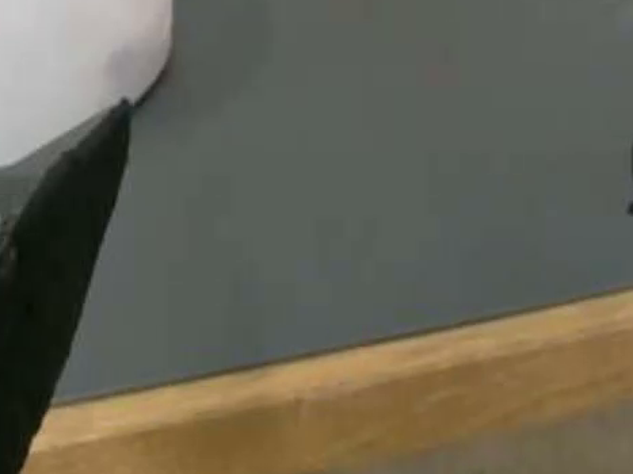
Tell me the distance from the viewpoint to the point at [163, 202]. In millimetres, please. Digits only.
237
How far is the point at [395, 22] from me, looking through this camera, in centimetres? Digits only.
34.2
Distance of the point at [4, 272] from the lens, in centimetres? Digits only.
9.0
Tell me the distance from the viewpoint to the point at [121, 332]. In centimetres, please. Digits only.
19.3
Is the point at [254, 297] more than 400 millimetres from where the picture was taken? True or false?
false
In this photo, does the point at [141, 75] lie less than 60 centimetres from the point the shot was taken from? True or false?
true
